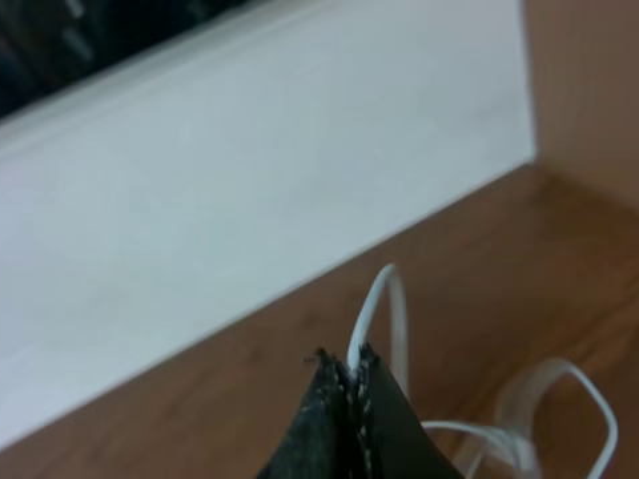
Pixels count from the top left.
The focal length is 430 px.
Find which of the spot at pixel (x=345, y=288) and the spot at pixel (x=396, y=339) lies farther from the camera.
the spot at pixel (x=345, y=288)
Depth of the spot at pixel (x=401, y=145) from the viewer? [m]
roughly 0.626 m
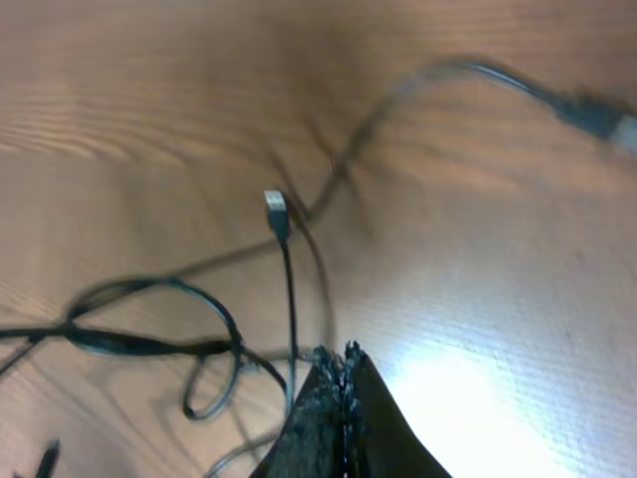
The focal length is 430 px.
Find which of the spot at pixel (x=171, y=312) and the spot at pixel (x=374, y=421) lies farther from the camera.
the spot at pixel (x=171, y=312)
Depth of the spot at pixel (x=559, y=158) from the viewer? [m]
roughly 0.219 m
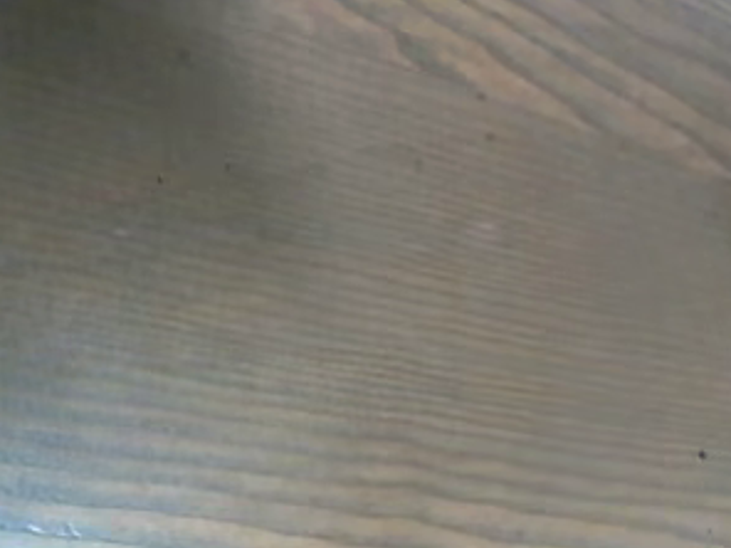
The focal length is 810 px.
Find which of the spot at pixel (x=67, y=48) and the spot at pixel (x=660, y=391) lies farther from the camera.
the spot at pixel (x=660, y=391)
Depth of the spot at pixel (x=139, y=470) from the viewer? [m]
roughly 0.238 m
